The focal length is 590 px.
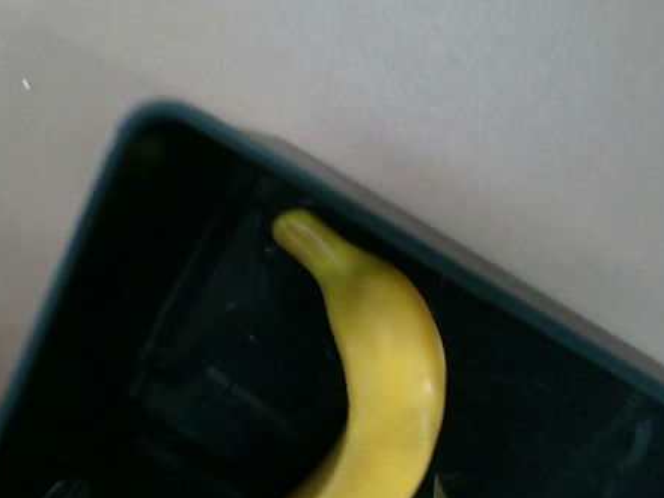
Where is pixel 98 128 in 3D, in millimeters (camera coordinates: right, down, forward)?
(-95, -49, 233)

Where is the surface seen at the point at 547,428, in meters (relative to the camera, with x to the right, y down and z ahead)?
(0.089, 0.075, 0.244)

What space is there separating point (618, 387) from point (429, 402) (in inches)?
3.35

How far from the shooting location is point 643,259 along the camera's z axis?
8.89 inches

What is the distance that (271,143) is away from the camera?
22.6cm

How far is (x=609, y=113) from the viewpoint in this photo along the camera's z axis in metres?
0.215

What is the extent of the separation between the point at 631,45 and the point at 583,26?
0.71 inches

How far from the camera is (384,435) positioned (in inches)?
8.25

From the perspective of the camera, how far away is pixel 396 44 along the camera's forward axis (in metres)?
0.216

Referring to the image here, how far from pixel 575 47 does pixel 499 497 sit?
185mm

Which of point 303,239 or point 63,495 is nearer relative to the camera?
point 63,495

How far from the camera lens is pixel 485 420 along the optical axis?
24.6 cm

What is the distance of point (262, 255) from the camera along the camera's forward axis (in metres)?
0.238

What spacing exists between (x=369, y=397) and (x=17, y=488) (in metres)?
0.126

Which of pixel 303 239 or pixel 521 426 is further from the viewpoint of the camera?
pixel 521 426

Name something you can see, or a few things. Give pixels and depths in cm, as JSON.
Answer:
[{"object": "box", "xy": [193, 354], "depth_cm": 25.1}, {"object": "banana", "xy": [381, 400], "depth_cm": 20.8}]

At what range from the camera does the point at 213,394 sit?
0.255 m

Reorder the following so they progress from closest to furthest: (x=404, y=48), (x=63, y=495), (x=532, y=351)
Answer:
(x=63, y=495) → (x=404, y=48) → (x=532, y=351)
